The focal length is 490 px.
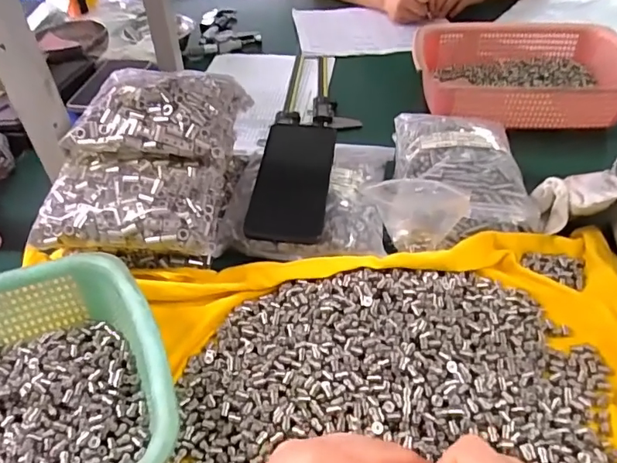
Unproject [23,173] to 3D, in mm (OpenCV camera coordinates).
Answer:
(-377, -77, 644)

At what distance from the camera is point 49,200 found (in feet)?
1.469

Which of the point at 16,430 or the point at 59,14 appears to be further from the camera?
the point at 59,14

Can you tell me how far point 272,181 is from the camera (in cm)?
51.8

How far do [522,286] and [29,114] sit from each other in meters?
0.494

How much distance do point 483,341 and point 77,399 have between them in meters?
0.330

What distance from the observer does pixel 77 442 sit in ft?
1.142

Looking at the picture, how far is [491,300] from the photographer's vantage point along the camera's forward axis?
458 millimetres

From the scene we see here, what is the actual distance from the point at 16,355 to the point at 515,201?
1.603 feet

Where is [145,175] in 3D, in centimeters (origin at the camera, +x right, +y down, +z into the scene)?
(-15.1, -5.2, 45.3)

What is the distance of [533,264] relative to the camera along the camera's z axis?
19.37 inches

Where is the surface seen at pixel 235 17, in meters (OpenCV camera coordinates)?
(-0.155, -0.456, 1.049)

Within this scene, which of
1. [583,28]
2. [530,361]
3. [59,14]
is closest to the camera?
[530,361]

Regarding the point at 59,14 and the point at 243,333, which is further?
the point at 59,14

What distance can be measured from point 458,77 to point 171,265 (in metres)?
0.550

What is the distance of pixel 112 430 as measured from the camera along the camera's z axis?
1.186 feet

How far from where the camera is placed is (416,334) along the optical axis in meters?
0.409

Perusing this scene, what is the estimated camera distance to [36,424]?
36.3cm

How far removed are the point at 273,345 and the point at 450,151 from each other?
11.58 inches

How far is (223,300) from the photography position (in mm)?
462

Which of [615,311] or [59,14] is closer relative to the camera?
[615,311]

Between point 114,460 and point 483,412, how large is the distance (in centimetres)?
26.8

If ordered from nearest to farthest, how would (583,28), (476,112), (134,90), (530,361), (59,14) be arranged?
(530,361) → (134,90) → (476,112) → (583,28) → (59,14)
